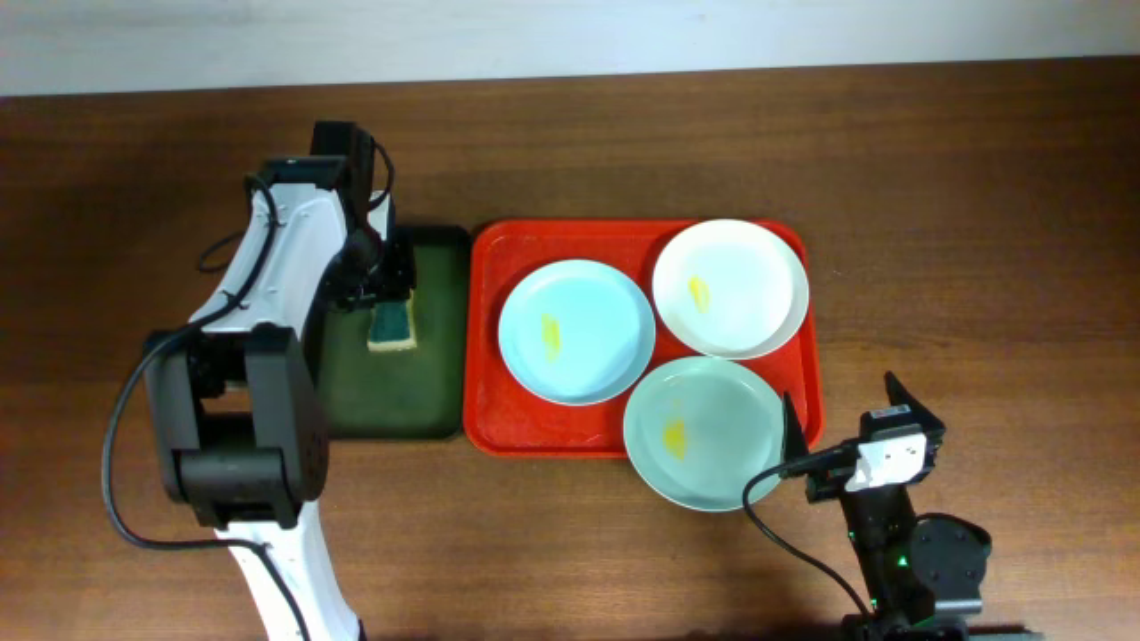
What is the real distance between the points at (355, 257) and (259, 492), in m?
0.295
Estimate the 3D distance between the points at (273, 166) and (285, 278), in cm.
15.4
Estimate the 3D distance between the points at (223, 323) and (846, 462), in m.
0.510
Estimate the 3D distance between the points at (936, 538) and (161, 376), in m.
0.550
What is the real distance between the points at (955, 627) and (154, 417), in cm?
62.4
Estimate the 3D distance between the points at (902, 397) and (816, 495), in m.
0.118
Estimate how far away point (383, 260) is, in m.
0.820
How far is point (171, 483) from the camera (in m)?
0.524
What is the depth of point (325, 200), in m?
0.639
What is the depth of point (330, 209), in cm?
64.5
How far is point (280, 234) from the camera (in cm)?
59.8
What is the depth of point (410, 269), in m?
0.838
